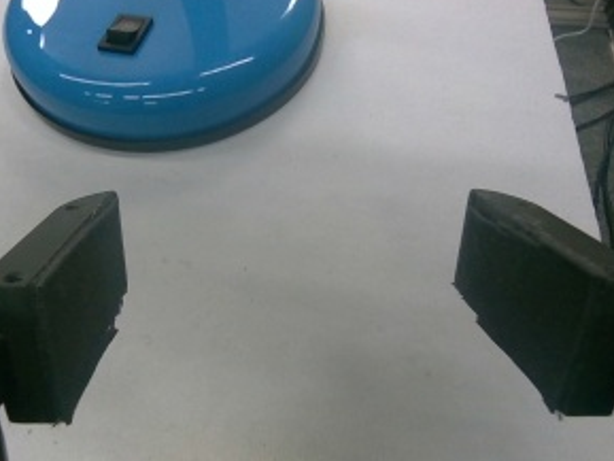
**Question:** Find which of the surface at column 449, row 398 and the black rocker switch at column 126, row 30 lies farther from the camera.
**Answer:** black rocker switch at column 126, row 30

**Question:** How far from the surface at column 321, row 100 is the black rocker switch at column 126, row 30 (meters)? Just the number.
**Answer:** 0.08

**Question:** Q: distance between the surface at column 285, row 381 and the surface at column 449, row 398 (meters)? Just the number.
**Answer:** 0.05

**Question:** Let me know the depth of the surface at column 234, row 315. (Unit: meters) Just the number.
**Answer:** 0.15

